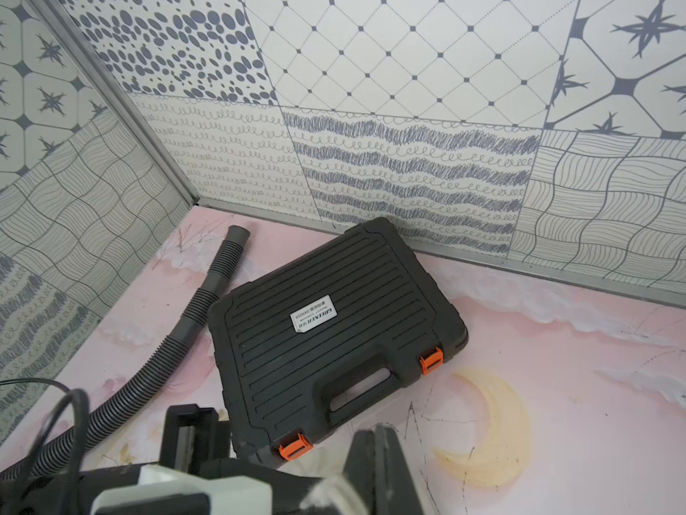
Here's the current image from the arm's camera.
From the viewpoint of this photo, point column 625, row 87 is 35 cm away.
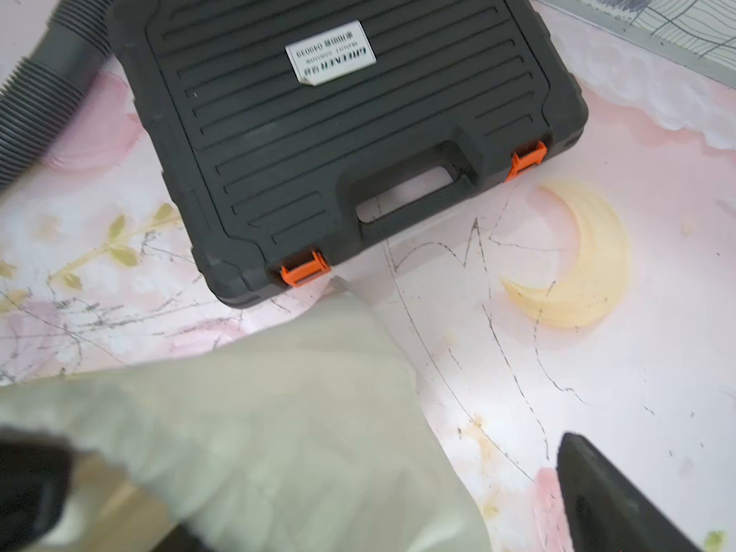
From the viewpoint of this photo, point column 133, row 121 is 40 cm away.
